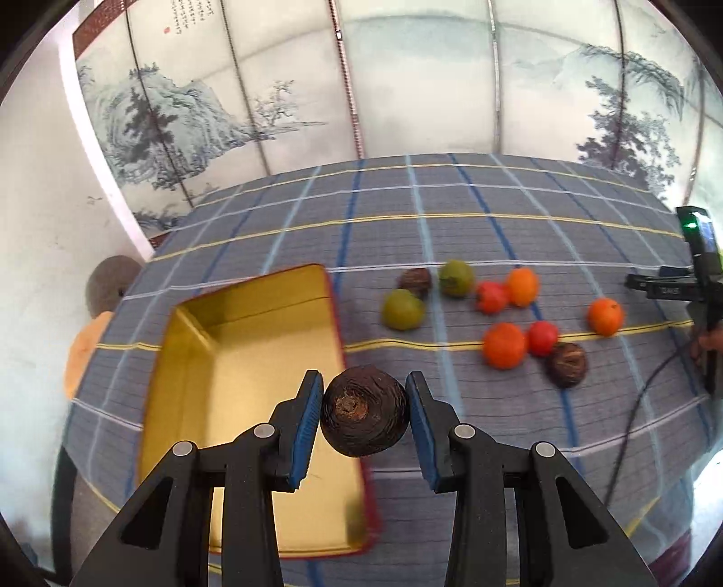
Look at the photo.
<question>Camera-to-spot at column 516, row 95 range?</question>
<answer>614 mm</answer>
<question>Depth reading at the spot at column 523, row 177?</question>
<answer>447 mm</answer>
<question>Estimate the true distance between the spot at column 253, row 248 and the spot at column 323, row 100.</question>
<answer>719 mm</answer>
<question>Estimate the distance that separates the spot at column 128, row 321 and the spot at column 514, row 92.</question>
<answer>1172 mm</answer>
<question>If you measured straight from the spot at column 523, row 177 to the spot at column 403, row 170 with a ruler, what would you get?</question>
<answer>249 mm</answer>
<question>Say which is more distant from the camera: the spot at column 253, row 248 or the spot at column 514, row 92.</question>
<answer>The spot at column 514, row 92</answer>
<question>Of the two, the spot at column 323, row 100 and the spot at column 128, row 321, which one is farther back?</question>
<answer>The spot at column 323, row 100</answer>
